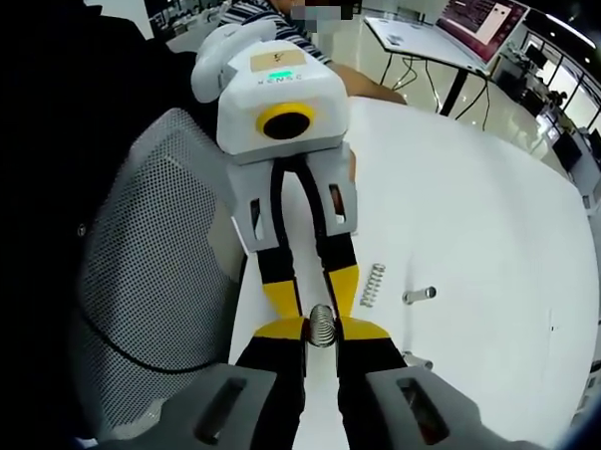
Between the spot at x=422, y=261 and the spot at x=223, y=67, the lens is nearest to the spot at x=223, y=67.
From the spot at x=160, y=312 to the spot at x=352, y=199 it is 19.9 cm.
Of the pair the spot at x=174, y=306 and the spot at x=224, y=350, the one farther out is the spot at x=224, y=350.
Along the camera's viewing axis, the spot at x=352, y=199 is 13.8 cm out.
The spot at x=233, y=71 lies at roughly 7.3 cm from the camera.
